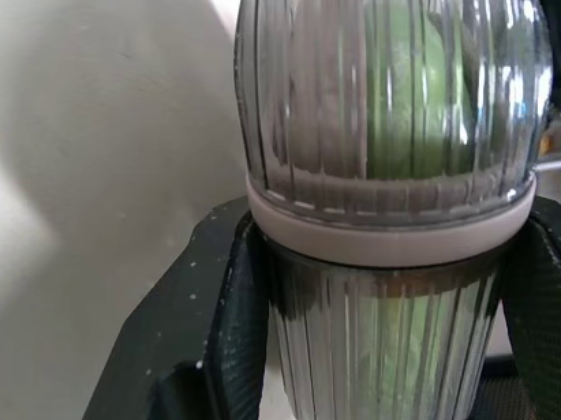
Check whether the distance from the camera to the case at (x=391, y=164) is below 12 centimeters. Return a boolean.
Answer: True
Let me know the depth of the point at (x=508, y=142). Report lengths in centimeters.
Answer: The depth is 7 centimeters.
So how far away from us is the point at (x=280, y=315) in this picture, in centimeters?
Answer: Roughly 10 centimeters.
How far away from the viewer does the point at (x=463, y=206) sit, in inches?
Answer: Its depth is about 3 inches.
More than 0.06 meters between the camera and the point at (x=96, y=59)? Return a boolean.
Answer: True
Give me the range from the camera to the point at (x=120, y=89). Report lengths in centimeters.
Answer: Looks like 10 centimeters.
